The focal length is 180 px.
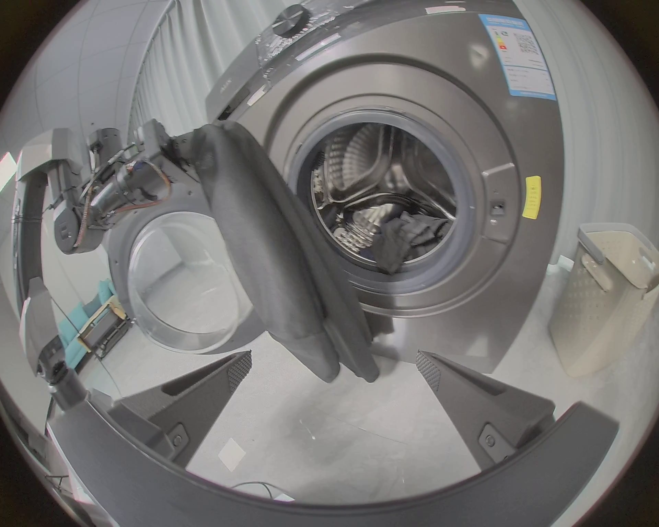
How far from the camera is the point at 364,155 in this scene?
0.498 metres

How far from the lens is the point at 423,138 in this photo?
178 millimetres

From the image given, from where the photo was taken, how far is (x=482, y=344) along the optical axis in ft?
0.980

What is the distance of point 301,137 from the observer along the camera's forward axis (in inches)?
10.17

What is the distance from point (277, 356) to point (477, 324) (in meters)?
0.685

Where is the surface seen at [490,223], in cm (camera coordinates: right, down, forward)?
(21.9, -5.4, 19.1)

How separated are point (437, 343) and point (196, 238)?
1.912ft

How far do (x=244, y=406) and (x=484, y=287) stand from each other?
78.0 centimetres

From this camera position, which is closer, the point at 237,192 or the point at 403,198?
the point at 237,192

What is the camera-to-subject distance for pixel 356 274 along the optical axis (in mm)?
394

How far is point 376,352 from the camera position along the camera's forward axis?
52.4cm

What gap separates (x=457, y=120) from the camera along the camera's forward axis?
0.147 m

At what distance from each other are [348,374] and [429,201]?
1.940 ft

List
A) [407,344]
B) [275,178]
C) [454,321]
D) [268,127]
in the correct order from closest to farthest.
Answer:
[275,178], [268,127], [454,321], [407,344]

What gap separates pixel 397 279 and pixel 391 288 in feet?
0.073

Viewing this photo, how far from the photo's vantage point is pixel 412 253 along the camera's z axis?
40.9 cm

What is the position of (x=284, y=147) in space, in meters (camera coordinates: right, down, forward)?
(-0.084, -0.210, 0.284)

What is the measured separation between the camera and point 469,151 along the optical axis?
16.3 centimetres

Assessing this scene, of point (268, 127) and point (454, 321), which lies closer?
point (268, 127)

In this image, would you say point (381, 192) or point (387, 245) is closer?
point (387, 245)

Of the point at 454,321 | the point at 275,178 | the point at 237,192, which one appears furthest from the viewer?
the point at 454,321

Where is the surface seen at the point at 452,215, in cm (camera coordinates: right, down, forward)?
(36.3, -14.1, 46.2)

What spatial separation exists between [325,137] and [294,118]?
70mm
